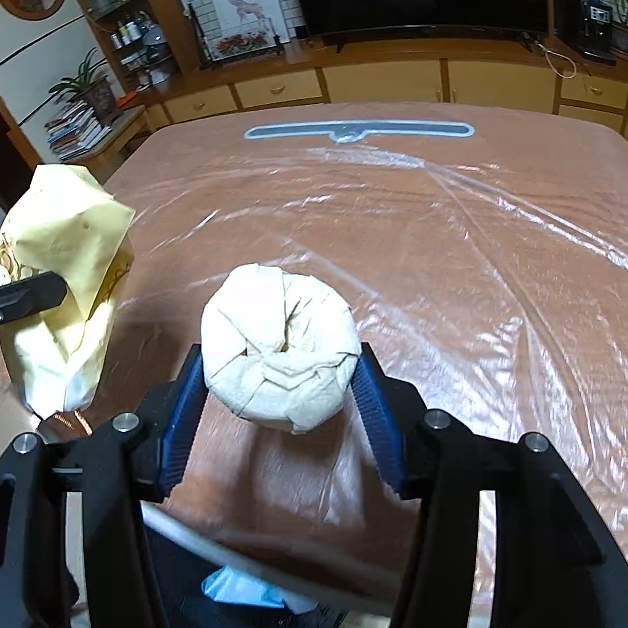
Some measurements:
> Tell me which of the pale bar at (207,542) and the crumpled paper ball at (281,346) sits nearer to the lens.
It looks like the crumpled paper ball is nearer.
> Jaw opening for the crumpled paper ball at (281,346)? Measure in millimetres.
It measures about 53 millimetres.
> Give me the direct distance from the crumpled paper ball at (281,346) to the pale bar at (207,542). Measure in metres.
Around 0.124 metres.
